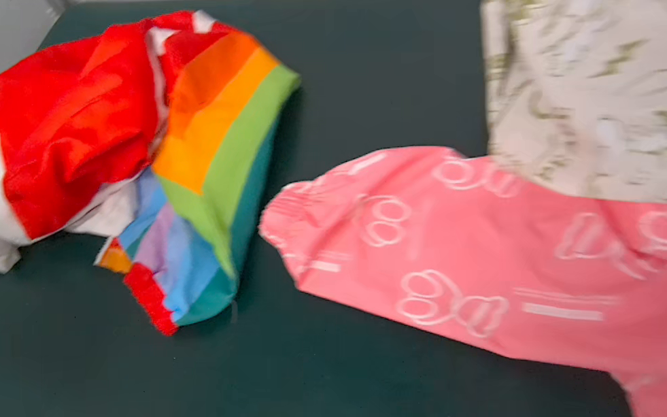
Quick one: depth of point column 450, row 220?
346 mm
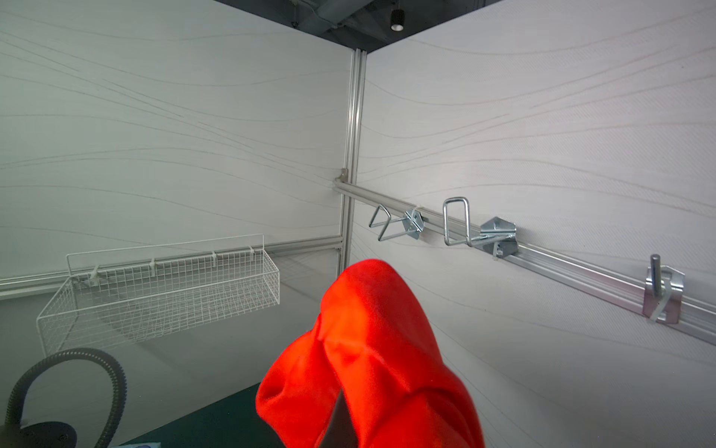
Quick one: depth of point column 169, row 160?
571 mm
